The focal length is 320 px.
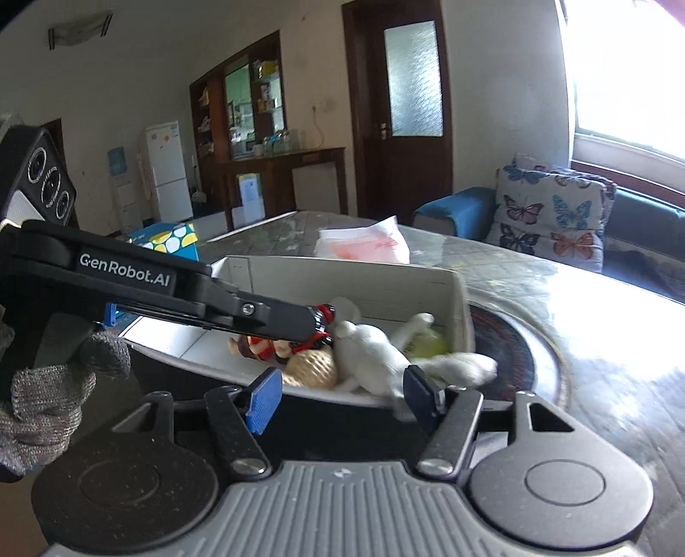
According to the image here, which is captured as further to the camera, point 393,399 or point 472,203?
point 472,203

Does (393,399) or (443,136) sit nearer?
(393,399)

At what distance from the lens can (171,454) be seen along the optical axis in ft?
0.180

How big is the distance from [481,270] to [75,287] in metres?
0.491

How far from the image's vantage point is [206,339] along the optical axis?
0.345 m

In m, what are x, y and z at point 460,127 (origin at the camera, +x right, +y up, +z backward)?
(0.776, 1.088, -1.761)

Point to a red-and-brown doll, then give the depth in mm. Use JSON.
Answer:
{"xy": [274, 349], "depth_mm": 289}

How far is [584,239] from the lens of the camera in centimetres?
114.4

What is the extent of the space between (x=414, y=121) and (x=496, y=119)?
850mm

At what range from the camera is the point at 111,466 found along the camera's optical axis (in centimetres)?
4.6

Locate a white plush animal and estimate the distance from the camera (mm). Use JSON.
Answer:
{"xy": [377, 356], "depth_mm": 216}

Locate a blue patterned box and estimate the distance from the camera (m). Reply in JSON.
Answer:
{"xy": [171, 240], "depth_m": 0.466}

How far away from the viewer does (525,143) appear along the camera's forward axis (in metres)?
1.522

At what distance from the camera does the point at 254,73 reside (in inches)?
112.00

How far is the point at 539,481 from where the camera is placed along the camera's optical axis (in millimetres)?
45

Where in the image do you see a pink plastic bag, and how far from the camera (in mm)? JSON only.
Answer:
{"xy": [364, 247], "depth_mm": 413}

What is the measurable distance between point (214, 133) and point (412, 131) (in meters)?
2.994

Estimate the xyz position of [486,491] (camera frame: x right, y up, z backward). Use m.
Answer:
(0.027, -0.036, -0.046)

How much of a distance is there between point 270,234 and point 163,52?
4.947 meters

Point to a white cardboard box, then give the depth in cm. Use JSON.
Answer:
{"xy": [343, 274], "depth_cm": 34.8}

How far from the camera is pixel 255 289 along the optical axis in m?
0.389

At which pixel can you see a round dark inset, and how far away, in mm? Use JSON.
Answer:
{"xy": [510, 347], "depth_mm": 303}

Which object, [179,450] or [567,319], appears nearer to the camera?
[179,450]
